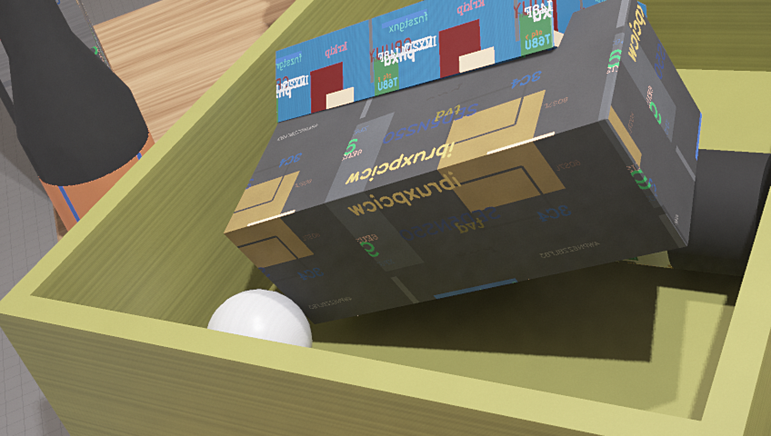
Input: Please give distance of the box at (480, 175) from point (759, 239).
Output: 11.1 cm
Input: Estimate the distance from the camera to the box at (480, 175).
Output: 41.4 cm
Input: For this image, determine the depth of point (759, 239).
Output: 35.3 cm
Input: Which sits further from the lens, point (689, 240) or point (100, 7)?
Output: point (100, 7)
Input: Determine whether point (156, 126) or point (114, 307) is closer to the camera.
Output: point (114, 307)
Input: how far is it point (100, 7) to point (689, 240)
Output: 272.9 cm
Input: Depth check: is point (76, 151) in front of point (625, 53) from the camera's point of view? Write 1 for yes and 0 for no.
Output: 0
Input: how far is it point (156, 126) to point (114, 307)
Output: 32.3 cm
